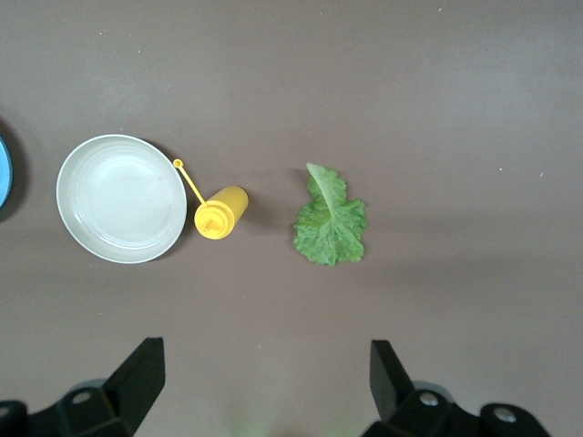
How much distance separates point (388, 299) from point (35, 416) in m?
0.540

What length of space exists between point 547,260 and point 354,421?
1.420ft

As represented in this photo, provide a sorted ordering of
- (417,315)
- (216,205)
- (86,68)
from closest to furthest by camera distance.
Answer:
(216,205) → (86,68) → (417,315)

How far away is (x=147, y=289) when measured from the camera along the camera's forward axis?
58.7 centimetres

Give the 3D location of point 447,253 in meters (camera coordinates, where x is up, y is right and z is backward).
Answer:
(-0.054, 0.248, -0.567)

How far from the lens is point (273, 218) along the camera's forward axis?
559 millimetres

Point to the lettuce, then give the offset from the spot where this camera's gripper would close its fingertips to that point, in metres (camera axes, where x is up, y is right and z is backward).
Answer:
[332, 221], offset (0.057, 0.069, -0.372)

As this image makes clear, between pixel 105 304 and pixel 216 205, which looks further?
pixel 105 304

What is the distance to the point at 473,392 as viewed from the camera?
0.622 m

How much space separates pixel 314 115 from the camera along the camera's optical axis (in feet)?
1.717

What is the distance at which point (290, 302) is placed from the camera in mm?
589

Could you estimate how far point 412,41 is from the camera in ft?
1.639

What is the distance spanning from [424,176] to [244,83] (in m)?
0.304

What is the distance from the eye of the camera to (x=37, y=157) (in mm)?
542

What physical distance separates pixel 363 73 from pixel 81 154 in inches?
17.10

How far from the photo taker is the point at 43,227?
56.6cm

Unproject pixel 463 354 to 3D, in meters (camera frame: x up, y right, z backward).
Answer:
(-0.233, 0.293, -0.605)

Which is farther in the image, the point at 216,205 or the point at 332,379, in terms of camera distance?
the point at 332,379
